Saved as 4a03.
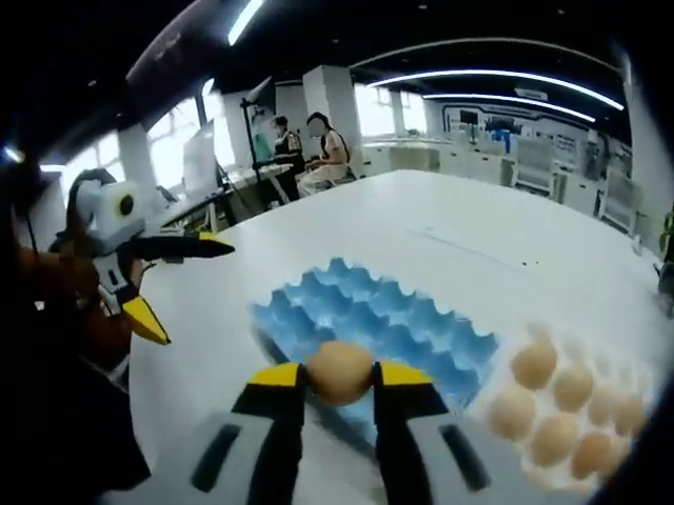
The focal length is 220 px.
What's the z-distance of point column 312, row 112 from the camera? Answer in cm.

The camera is 366.8 centimetres from point column 312, row 112.

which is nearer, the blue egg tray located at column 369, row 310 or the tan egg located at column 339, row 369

It looks like the tan egg is nearer.

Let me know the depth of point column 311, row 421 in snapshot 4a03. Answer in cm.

Close to 15.3 centimetres.

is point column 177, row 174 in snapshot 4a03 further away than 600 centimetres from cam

no

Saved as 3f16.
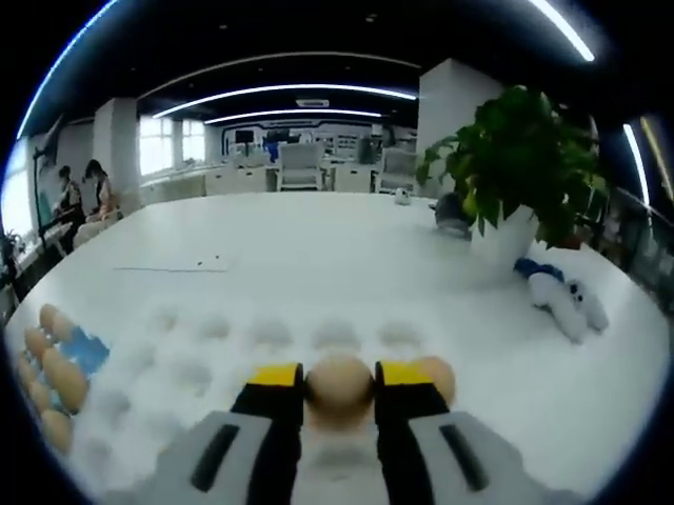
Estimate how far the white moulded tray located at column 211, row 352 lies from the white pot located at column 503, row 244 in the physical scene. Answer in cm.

~45.2 centimetres

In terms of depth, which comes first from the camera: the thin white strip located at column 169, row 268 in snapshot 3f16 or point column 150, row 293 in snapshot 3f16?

Point column 150, row 293 in snapshot 3f16 is the nearer one.

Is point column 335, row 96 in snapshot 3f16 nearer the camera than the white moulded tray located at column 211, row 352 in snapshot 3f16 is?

no

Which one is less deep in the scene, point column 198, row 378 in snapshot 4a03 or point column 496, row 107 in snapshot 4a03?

Point column 198, row 378 in snapshot 4a03, it seems.

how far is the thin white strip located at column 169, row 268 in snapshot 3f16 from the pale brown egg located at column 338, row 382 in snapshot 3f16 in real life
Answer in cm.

About 34.6 centimetres, straight-line.

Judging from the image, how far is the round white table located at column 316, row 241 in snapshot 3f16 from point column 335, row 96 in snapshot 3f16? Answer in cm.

Best guess: 627.8 centimetres.

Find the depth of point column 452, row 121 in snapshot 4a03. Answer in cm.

Roughly 507.4 centimetres from the viewpoint.

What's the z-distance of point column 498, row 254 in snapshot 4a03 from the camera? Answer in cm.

It's roughly 31.7 centimetres from the lens.

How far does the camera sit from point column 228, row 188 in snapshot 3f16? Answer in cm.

I'd estimate 220.4 centimetres.

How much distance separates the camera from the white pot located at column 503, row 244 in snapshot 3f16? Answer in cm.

It's about 31.6 centimetres away.

